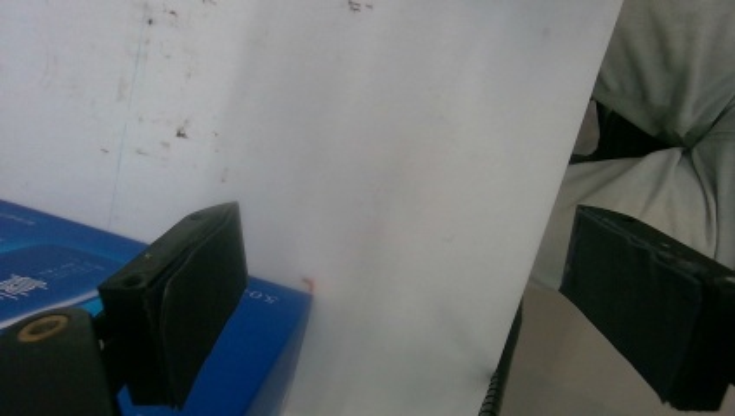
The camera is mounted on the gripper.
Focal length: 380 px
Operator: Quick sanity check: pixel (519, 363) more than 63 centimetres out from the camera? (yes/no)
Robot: Yes
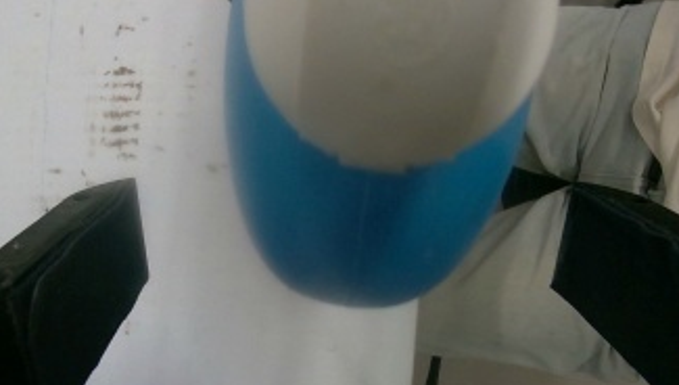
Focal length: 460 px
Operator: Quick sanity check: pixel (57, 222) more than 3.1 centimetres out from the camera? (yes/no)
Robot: Yes
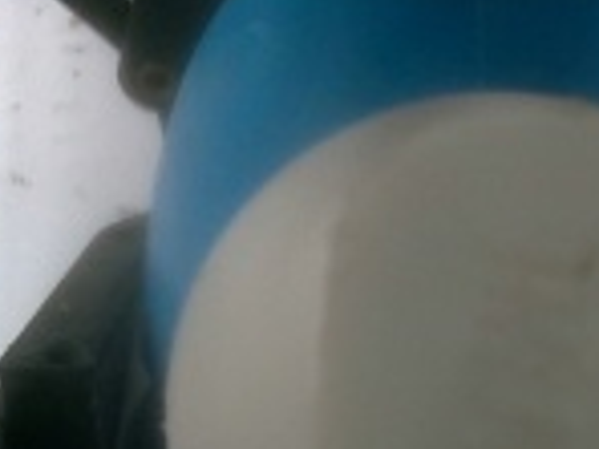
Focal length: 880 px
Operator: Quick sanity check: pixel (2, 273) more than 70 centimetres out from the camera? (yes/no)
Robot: No
